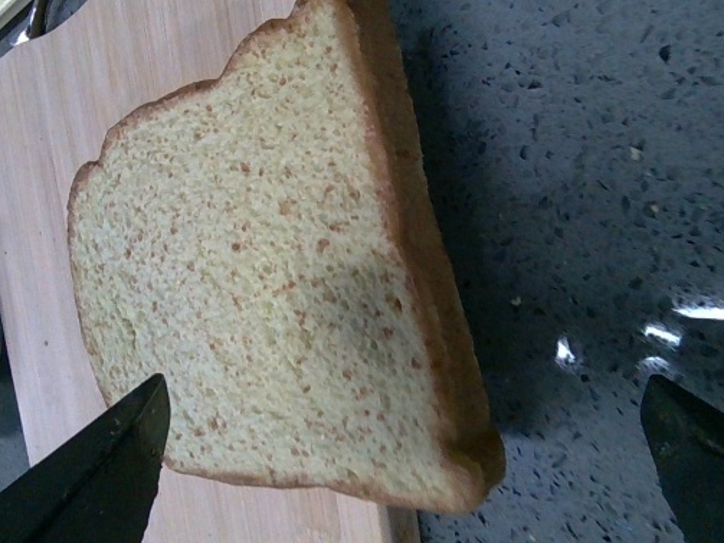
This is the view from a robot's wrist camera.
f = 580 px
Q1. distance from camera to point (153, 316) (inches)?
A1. 7.0 inches.

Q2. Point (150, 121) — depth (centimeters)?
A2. Depth: 16.5 centimeters.

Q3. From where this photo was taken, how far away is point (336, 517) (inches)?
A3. 6.3 inches.

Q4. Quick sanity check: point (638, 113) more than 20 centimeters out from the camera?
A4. No.

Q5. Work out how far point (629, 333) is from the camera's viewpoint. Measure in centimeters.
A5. I'd estimate 11.9 centimeters.

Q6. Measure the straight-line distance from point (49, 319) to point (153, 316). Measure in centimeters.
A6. I'd say 11.6 centimeters.

